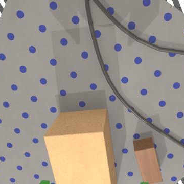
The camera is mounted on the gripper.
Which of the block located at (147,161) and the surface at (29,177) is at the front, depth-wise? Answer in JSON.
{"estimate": "block located at (147,161)"}
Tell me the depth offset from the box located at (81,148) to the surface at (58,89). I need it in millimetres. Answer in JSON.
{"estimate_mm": 61}
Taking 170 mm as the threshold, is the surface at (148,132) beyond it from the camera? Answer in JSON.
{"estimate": true}
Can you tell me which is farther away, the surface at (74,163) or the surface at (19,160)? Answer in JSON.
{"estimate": "surface at (19,160)"}
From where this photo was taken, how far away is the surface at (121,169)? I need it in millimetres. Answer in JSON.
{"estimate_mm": 355}
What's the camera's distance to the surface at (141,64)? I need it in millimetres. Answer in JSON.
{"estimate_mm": 288}
